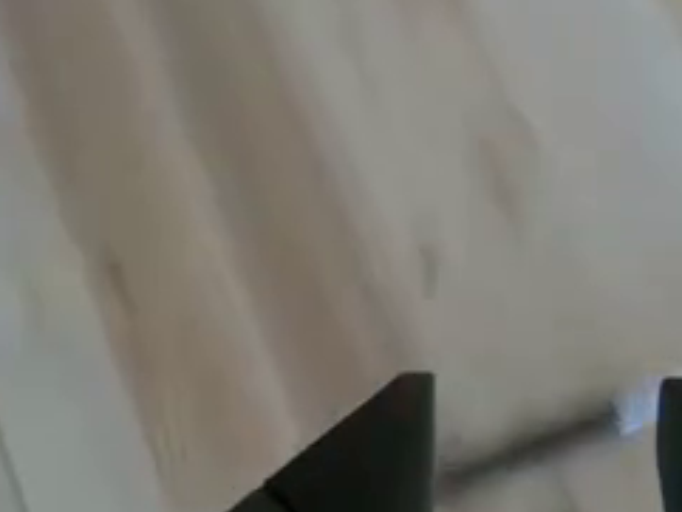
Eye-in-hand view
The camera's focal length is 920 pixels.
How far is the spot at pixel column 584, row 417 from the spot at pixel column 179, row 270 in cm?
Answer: 11.7
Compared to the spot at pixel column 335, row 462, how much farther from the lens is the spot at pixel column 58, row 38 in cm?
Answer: 20.0
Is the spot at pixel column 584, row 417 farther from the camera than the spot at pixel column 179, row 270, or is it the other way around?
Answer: spot at pixel column 179, row 270
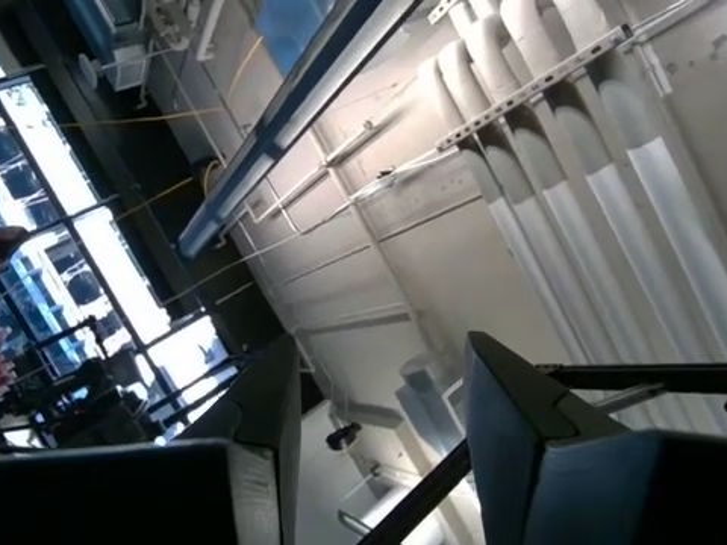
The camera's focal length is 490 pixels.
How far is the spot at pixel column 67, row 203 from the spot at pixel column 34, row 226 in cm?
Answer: 32.4
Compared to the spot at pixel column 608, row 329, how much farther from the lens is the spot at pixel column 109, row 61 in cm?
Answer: 199.8
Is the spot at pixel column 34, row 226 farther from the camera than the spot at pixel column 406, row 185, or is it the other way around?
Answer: spot at pixel column 34, row 226
